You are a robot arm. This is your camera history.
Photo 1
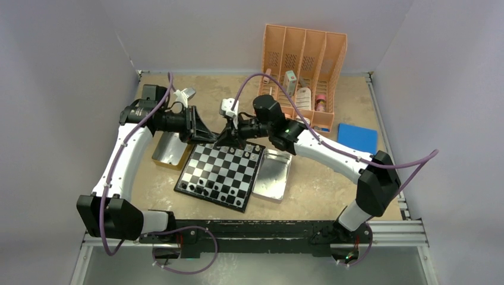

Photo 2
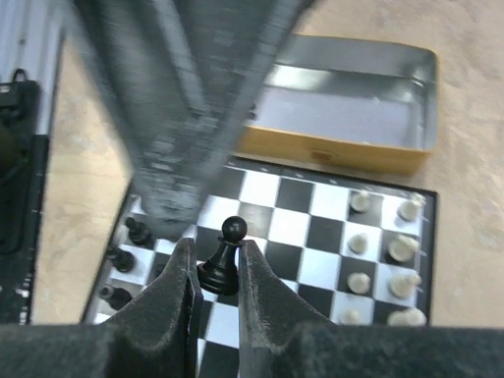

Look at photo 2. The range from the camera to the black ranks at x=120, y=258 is 36.3 cm.
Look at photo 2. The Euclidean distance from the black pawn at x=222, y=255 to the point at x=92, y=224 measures 31.7 cm.
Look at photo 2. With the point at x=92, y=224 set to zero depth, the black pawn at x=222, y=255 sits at -28.1 cm.
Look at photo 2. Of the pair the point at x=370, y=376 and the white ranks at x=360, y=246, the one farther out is the white ranks at x=360, y=246.
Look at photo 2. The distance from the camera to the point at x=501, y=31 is 49.1 cm.
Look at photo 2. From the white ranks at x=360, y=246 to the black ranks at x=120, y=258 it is 20.7 cm.
